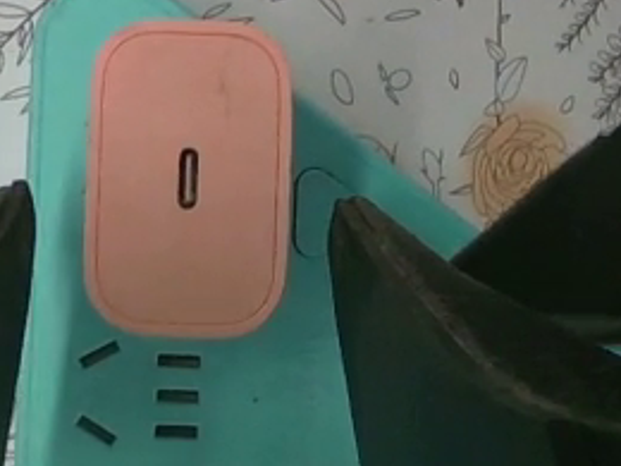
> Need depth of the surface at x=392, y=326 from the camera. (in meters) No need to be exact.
Somewhere near 0.11 m.
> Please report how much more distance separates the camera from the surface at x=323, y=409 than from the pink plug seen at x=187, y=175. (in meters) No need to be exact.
Estimated 0.05 m.
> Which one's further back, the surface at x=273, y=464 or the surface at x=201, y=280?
It would be the surface at x=273, y=464.
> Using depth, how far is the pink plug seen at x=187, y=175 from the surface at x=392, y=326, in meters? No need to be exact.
Close to 0.03 m.
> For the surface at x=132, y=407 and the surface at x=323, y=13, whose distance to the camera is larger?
The surface at x=323, y=13 is farther.
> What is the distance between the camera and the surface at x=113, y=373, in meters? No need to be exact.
The camera is 0.17 m from the surface at x=113, y=373.
